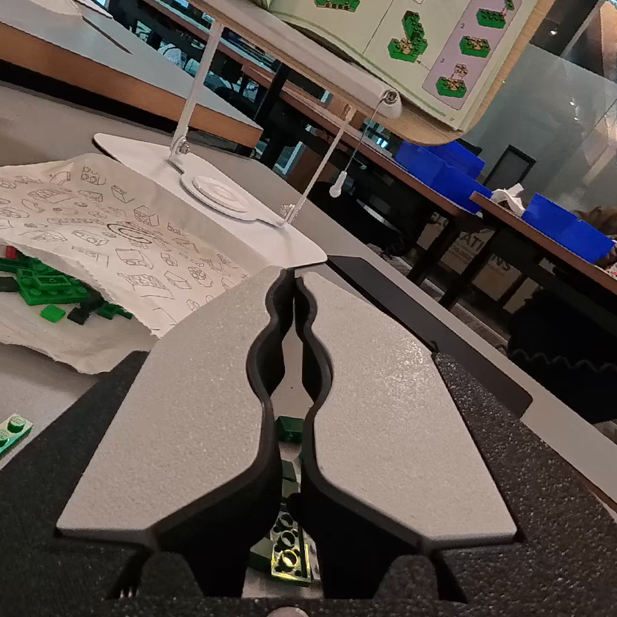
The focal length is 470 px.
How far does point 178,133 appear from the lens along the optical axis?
0.487 meters

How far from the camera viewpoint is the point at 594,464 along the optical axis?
17.45 inches

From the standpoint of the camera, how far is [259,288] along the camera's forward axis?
0.114 meters

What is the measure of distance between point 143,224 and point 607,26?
4.451 m

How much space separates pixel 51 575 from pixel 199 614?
0.021 metres

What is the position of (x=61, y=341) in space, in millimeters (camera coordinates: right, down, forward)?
(-111, 15, 207)

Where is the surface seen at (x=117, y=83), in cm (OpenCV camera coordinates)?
(-21.6, -25.2, 52.7)

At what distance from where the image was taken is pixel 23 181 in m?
0.289

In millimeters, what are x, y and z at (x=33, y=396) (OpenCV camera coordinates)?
(-106, 34, 178)

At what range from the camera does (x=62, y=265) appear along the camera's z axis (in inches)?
7.69

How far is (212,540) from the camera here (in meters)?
0.067

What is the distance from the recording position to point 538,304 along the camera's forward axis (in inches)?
67.48

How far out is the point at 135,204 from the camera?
0.330 m

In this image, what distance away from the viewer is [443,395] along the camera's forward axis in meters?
0.086
